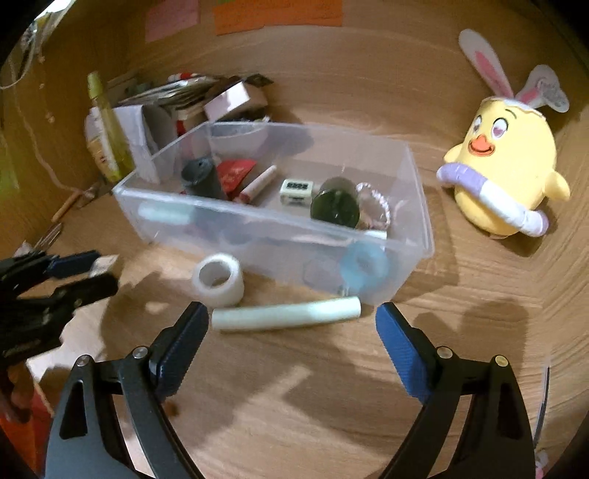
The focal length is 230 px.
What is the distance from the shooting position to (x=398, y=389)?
11.9cm

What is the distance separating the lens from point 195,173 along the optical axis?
135 mm

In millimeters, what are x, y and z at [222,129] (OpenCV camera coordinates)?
(-89, -150, 260)

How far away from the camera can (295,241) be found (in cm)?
13.6

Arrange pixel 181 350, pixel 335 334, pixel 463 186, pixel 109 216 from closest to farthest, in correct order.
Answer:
1. pixel 181 350
2. pixel 335 334
3. pixel 463 186
4. pixel 109 216

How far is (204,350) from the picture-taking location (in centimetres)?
14.4

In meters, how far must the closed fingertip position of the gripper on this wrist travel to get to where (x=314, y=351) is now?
0.043

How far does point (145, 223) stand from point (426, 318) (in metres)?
0.265

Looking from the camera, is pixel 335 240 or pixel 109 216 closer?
pixel 335 240

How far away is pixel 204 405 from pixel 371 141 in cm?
27.8

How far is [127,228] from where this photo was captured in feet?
0.778

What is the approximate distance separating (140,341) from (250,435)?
4.46 inches

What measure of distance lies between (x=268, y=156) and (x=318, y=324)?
210mm

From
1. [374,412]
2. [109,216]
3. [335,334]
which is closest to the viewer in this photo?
[374,412]

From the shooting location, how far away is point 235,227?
145 mm

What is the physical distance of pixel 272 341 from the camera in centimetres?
15.0

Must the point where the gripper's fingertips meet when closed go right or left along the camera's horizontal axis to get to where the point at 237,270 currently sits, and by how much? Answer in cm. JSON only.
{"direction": "left", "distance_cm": 4.0}

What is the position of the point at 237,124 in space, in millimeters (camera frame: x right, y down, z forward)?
(-65, -148, 249)

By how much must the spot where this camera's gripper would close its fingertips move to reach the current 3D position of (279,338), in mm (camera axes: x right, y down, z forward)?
(-9, 30, 22)

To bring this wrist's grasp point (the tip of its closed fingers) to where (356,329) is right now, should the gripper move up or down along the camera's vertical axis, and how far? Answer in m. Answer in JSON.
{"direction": "down", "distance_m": 0.026}

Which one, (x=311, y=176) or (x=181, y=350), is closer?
(x=181, y=350)

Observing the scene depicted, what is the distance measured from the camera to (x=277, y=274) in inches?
6.96

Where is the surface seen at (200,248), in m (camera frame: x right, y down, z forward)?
(-0.079, 0.004, 0.189)

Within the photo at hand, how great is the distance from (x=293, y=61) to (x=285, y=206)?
0.760 feet

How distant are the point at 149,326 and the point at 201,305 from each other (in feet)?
0.322

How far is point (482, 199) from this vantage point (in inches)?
6.26

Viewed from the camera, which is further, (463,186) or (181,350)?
(463,186)
